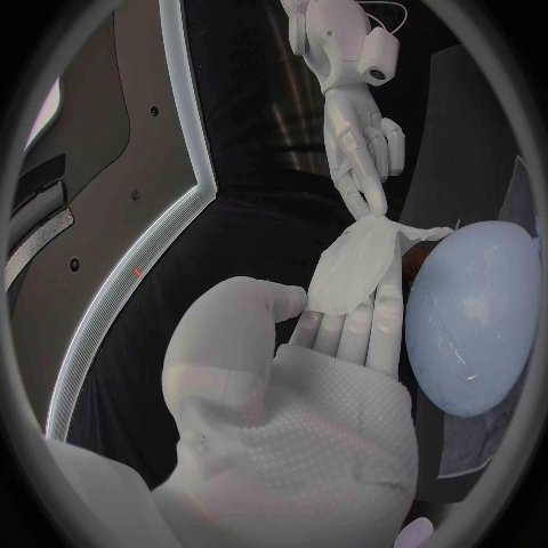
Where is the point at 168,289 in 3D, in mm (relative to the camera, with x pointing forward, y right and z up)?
(899, -719, -77)

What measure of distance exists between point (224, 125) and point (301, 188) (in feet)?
2.549

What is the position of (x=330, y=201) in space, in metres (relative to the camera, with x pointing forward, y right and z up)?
(0.992, 0.378, 0.407)

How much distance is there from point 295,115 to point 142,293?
1471 millimetres

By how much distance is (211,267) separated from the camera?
3.057ft

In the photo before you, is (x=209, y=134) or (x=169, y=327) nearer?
(x=169, y=327)

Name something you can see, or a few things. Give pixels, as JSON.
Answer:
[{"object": "balloon", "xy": [474, 314]}, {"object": "mask", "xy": [357, 263]}]

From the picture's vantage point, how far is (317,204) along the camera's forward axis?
1031 mm

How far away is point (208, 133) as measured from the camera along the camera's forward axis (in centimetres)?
109.8

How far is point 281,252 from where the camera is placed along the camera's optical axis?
89.4 cm

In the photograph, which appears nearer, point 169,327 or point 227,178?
point 169,327

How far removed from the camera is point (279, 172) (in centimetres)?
105.8

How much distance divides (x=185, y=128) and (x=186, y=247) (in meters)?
0.847

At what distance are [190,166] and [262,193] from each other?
2.231 feet

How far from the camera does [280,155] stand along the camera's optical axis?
38.87 inches

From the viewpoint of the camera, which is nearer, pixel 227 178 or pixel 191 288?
pixel 191 288

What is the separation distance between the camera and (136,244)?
91.3 centimetres

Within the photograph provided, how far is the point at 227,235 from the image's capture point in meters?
1.056
